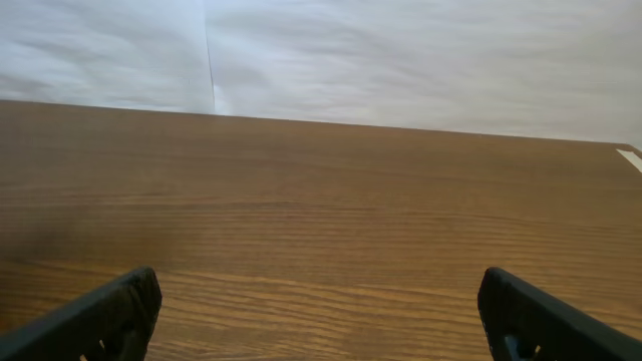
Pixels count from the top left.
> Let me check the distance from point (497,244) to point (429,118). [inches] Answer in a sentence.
The segment joining point (497,244) and point (429,118) has a length of 12.5 inches.
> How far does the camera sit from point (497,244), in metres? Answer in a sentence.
From the lens, point (497,244) is about 0.377 metres away.
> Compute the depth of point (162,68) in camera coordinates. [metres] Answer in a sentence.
The z-distance from the camera to point (162,68) is 0.597 metres.
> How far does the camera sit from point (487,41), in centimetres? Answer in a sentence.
In this image, the depth of point (487,41) is roughly 54.1 centimetres.
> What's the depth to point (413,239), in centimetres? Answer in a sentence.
Point (413,239) lies at roughly 37.6 centimetres from the camera.
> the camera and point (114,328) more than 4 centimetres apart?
yes
